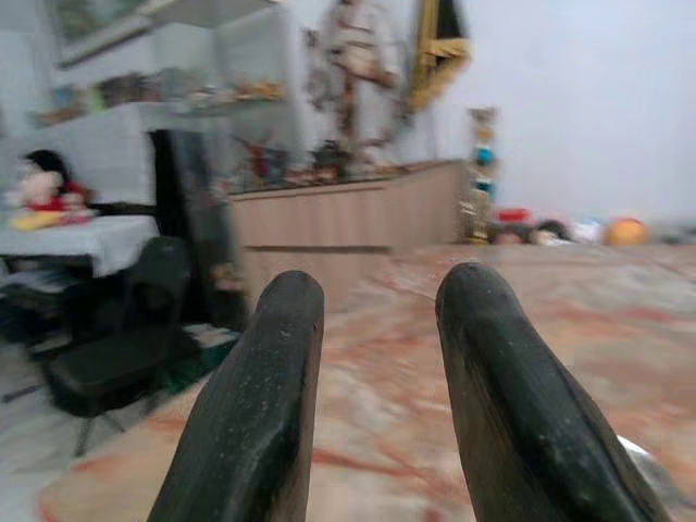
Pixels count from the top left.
- depth of the spot at pixel (415, 499) (cm): 30.7
- depth difference (the spot at pixel (344, 213) farther than the spot at pixel (359, 294)) (cm): 38.2
- depth at the spot at pixel (103, 488) (cm): 35.0
